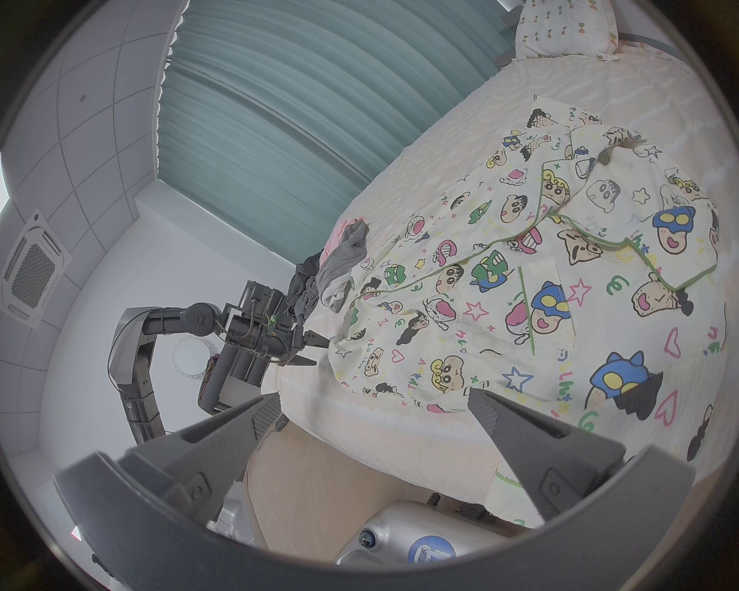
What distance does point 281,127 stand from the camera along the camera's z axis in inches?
49.62

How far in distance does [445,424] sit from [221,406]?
8.069 feet

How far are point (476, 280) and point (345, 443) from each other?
0.307 metres

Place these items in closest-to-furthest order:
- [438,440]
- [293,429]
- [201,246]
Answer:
[438,440] < [293,429] < [201,246]

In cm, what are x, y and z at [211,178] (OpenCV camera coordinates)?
(-181.4, -135.3, 170.2)

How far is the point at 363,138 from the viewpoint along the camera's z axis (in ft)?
4.214

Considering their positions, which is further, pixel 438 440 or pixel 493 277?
pixel 493 277

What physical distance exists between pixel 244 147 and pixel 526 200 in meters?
2.234

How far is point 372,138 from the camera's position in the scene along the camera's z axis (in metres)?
1.274

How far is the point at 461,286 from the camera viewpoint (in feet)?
0.768

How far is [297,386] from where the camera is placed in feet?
1.652

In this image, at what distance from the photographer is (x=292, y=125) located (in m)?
1.233

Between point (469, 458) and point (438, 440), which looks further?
point (438, 440)

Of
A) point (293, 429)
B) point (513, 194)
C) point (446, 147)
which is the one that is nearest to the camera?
point (513, 194)

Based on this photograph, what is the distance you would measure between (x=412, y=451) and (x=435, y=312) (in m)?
0.162

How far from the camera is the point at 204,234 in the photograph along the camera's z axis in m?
2.090

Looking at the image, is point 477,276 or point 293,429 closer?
point 477,276

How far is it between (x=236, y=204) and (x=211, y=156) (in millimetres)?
651

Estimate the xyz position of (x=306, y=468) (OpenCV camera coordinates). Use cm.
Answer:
(-39.2, 105.9, 96.1)

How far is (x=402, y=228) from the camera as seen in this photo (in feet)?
1.363

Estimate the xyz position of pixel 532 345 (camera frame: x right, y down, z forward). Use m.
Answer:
(0.144, 0.043, 0.143)

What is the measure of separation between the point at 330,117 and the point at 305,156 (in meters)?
0.418

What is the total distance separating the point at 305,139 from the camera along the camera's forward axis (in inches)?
52.83
